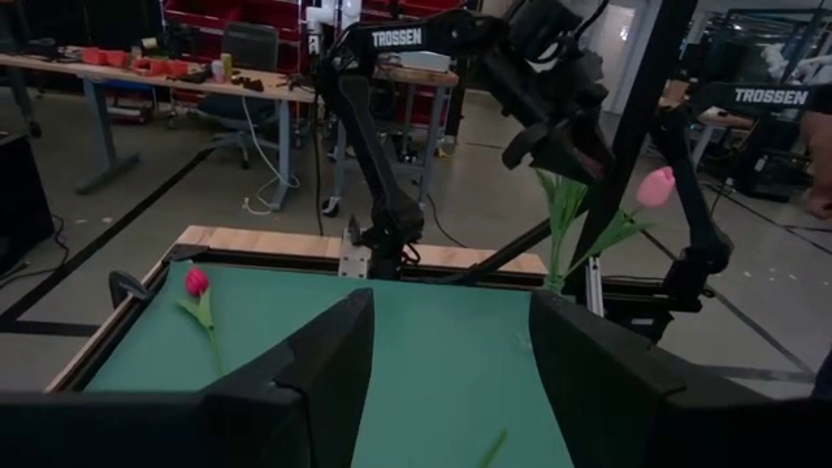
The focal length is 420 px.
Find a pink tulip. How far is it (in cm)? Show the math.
Pixel: (657, 187)
Edges: (645, 205), (670, 167)
Span in pixels = √((670 − 645)² + (205 − 167)²) = 45 px
True span ≈ 5.1 cm
Distance = focal length × true span / span in pixels = 420 × 5.1 / 45 = 47.6 cm
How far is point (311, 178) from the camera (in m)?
3.461
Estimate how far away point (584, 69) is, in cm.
47.4
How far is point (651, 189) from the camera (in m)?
0.494
